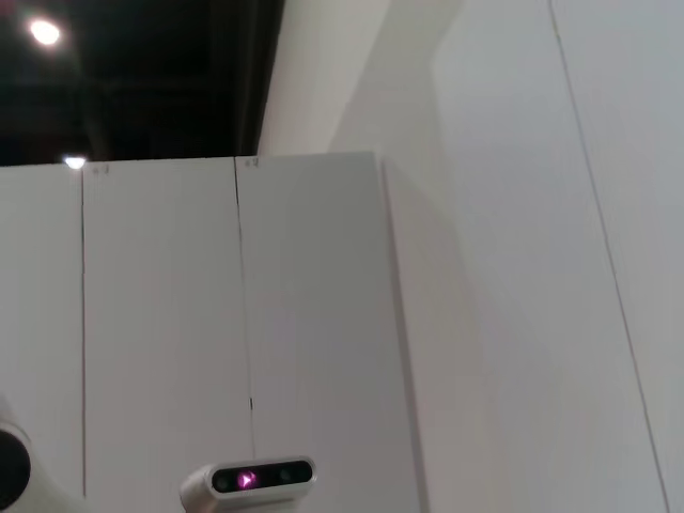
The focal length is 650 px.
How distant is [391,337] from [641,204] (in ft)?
2.699

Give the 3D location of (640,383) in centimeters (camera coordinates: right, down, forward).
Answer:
(31.1, 13.3, 69.6)

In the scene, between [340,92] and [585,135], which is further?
[340,92]

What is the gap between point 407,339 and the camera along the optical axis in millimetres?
1415

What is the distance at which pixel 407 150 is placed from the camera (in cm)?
137.7

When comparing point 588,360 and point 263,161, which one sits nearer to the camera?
point 588,360

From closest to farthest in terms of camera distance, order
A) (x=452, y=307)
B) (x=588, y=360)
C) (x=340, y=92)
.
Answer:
(x=588, y=360)
(x=452, y=307)
(x=340, y=92)

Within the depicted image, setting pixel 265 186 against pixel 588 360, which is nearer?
pixel 588 360

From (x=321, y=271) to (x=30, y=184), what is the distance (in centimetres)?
70.3

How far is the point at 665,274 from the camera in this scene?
2.175 ft

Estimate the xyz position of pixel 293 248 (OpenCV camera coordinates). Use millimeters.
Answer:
(-130, -23, 1506)

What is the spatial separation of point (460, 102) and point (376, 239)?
1.567 feet

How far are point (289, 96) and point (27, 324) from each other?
1557 mm

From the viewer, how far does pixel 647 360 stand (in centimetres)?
68.8

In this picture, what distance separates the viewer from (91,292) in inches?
57.02

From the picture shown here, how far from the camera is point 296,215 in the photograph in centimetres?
153.3

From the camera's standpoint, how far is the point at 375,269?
1.499 m

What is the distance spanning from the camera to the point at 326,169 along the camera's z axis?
5.168 feet

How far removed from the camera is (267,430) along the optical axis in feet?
4.543

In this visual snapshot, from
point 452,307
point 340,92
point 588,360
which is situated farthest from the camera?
point 340,92

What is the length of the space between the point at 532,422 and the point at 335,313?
63.2 centimetres

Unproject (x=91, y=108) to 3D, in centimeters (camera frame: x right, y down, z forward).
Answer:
(-188.1, -109.7, 476.7)

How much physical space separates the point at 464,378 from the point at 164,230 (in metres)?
0.780
